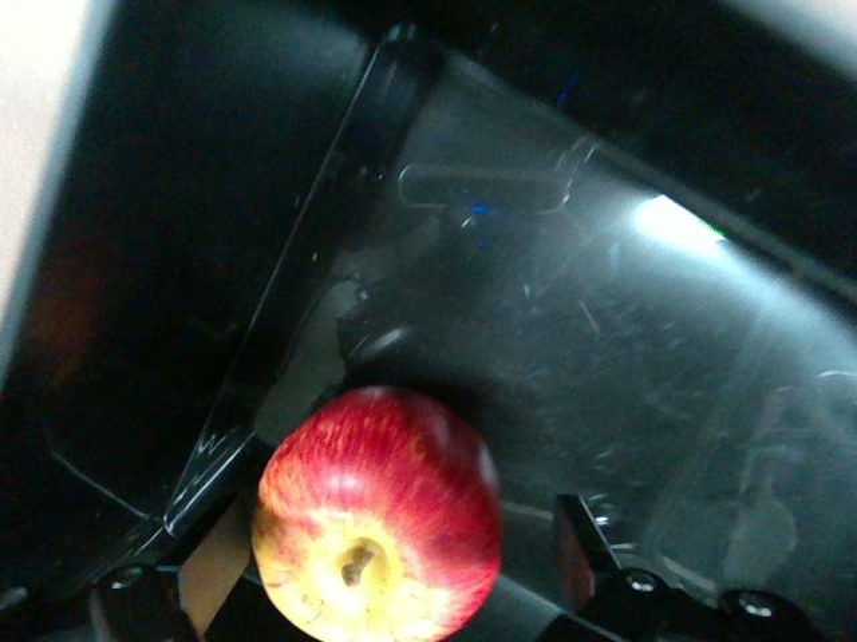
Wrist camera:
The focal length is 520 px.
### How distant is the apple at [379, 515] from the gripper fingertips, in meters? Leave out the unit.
0.038

